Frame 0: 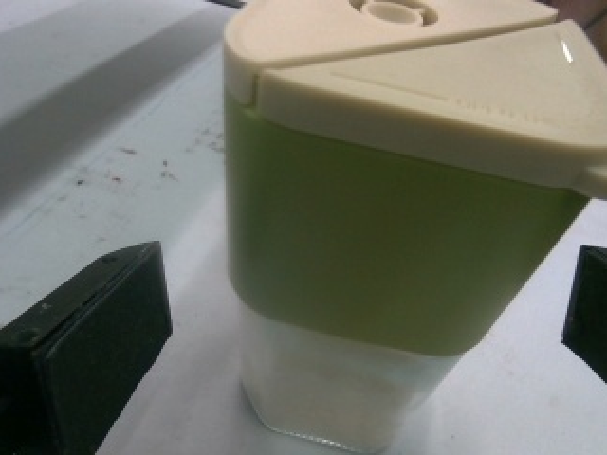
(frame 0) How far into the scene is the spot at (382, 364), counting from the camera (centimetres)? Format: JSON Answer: {"result_cm": 9.3}
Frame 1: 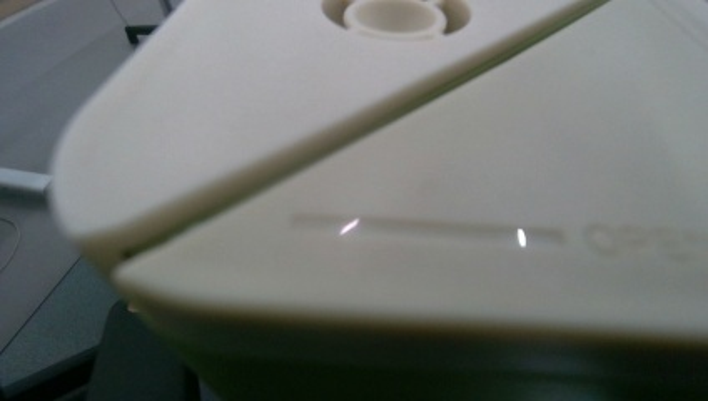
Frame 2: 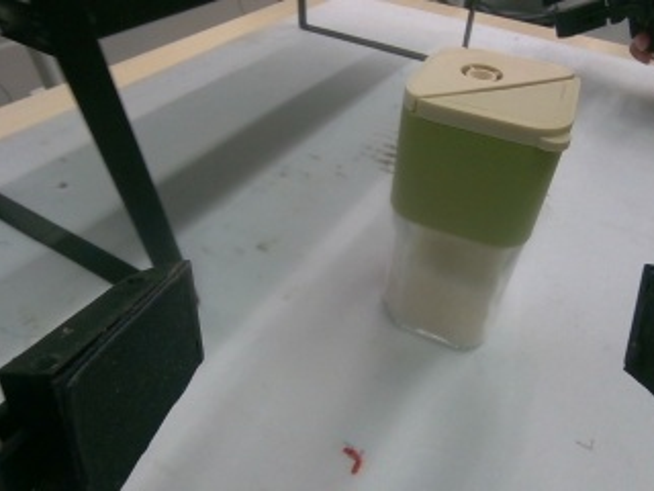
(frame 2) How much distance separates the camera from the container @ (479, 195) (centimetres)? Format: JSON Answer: {"result_cm": 15.8}
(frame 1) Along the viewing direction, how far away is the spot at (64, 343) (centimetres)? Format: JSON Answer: {"result_cm": 13.5}
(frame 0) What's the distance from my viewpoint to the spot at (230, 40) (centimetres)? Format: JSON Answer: {"result_cm": 5.5}
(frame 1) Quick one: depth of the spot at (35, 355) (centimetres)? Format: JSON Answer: {"result_cm": 13.2}
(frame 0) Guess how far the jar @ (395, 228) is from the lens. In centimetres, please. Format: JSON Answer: {"result_cm": 6.2}
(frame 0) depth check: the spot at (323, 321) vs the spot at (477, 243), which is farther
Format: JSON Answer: {"result": "spot at (323, 321)"}
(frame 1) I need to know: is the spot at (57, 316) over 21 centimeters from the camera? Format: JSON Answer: {"result": false}
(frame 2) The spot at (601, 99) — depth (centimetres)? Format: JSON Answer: {"result_cm": 42.4}
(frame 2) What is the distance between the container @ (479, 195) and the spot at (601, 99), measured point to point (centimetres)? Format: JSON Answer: {"result_cm": 37.0}
